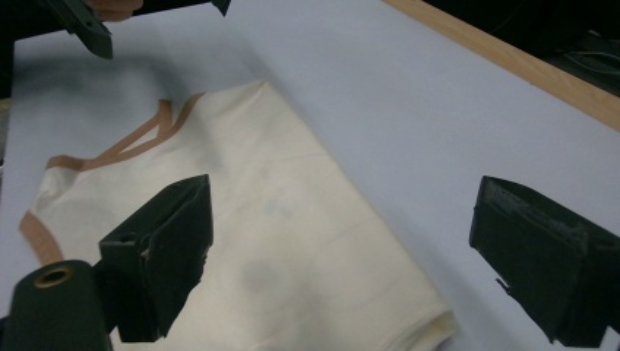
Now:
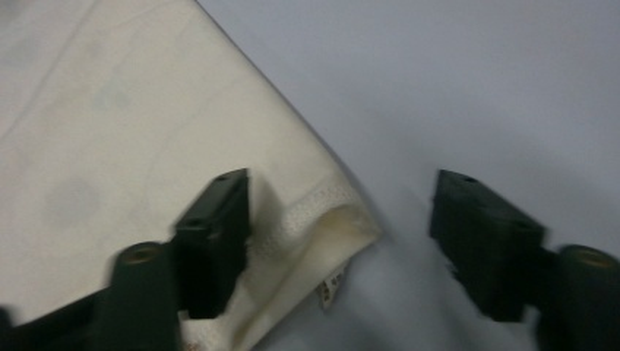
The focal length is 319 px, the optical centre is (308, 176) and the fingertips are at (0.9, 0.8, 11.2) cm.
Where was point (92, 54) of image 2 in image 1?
[263, 176]
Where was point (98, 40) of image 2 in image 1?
[266, 166]
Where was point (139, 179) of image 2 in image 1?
[303, 269]
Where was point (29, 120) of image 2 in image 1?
[225, 214]
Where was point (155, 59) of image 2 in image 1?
[308, 189]
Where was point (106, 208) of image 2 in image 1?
[283, 284]
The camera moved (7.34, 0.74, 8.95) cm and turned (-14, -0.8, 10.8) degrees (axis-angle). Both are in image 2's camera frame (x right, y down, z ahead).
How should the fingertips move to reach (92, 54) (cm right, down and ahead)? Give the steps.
Same point in image 1: (263, 176)
Lens distortion: small
Without the rotation = (263, 176) rotated by (14, 0.8, -10.8) degrees = (260, 105)
Shift in x = 260 - 92 = 168 px
Pixels from centre = 260 - 308 = -48 px
Depth = (focal length × move right - pixels from centre × move ahead) / shift = (319 × 7.34 - (-48) × 8.95) / 168 = (2341.46 - (-429.6)) / 168 = 2771.06 / 168 = 16.5 cm
Right of the camera ≈ -11.3 cm
Down from the camera ≈ -6.4 cm
Offset = (right, down, depth) - fingertips = (-11.3, -6.4, 16.5) - (0.9, 0.8, 11.2) = (-12.2, -7.2, 5.3) cm
Between the fingers? no
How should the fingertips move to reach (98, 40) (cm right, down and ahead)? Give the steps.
Same point in image 1: (266, 166)
Lens distortion: small
Without the rotation = (266, 166) rotated by (14, 0.8, -10.8) degrees = (260, 94)
Shift in x = 260 - 98 = 162 px
Pixels from centre = 260 - 308 = -48 px
Depth = (focal length × move right - pixels from centre × move ahead) / shift = (319 × 7.34 - (-48) × 8.95) / 162 = (2341.46 - (-429.6)) / 162 = 2771.06 / 162 = 17.1 cm
Right of the camera ≈ -11.4 cm
Down from the camera ≈ -7.4 cm
Offset = (right, down, depth) - fingertips = (-11.4, -7.4, 17.1) - (0.9, 0.8, 11.2) = (-12.3, -8.2, 5.9) cm
Between the fingers? no
